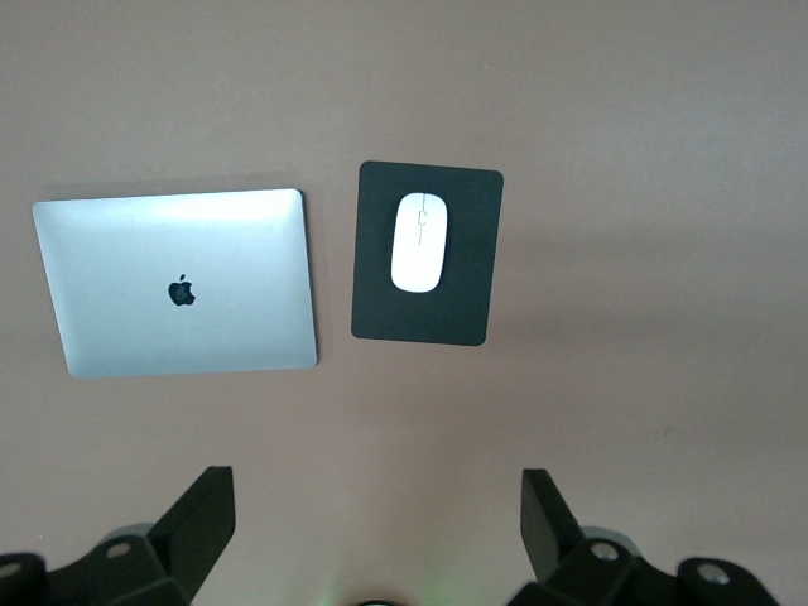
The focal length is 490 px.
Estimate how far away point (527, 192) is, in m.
0.565
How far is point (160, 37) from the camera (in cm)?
51.7
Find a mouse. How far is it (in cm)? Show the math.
Position in the image: (422, 217)
Endpoints: (414, 292), (424, 193)
Apparent size = √((424 − 414)² + (292 − 193)²) = 100 px
True size ≈ 11.3 cm
Distance = focal length × true size ÷ apparent size = 490 × 11.3 ÷ 100 = 55.4 cm
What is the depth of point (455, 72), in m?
0.533
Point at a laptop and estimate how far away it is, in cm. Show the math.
Position in the image: (190, 283)
Endpoints: (51, 290), (308, 278)
Apparent size = √((308 − 51)² + (290 − 278)²) = 257 px
True size ≈ 30.6 cm
Distance = focal length × true size ÷ apparent size = 490 × 30.6 ÷ 257 = 58.3 cm
